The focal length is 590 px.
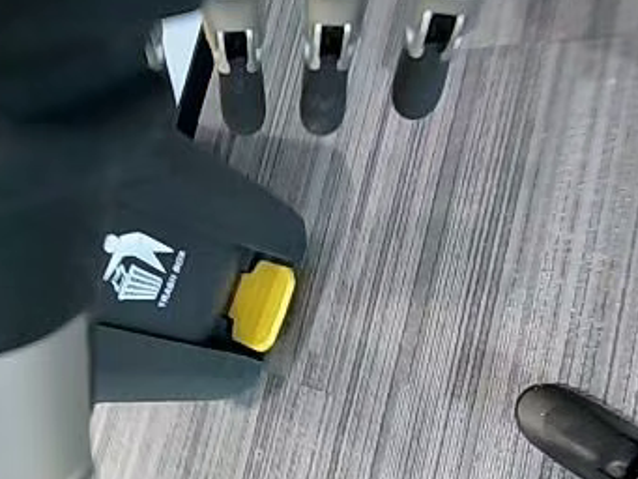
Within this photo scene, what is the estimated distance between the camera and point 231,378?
709mm

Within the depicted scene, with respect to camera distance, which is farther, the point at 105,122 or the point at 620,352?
the point at 620,352

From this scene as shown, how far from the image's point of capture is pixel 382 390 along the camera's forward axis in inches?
26.70

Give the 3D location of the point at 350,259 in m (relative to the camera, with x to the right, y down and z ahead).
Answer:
(0.037, 0.024, 0.735)

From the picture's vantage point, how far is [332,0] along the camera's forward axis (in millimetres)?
141

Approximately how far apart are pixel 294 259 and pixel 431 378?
217mm

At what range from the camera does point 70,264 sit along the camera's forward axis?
0.057 m

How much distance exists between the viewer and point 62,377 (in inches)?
2.43

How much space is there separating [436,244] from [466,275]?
0.158 ft

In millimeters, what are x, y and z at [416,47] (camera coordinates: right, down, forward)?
(24, -49, 157)

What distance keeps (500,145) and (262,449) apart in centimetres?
44.7

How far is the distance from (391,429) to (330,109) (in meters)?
0.545

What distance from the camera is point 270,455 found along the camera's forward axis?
27.87 inches

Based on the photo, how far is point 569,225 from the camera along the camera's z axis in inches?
25.76

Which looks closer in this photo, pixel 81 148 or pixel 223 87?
pixel 81 148

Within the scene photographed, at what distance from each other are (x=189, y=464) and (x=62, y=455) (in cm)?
74.8

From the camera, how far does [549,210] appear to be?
665 mm

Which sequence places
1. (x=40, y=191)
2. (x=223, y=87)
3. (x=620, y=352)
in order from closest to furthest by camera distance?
(x=40, y=191)
(x=223, y=87)
(x=620, y=352)

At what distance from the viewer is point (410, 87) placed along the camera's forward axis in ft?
0.577

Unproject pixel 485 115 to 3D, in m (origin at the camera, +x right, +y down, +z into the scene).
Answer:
(0.184, -0.141, 0.716)

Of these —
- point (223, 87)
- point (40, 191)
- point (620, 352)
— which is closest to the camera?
point (40, 191)

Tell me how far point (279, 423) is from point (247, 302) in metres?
0.151

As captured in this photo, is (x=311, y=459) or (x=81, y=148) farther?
(x=311, y=459)
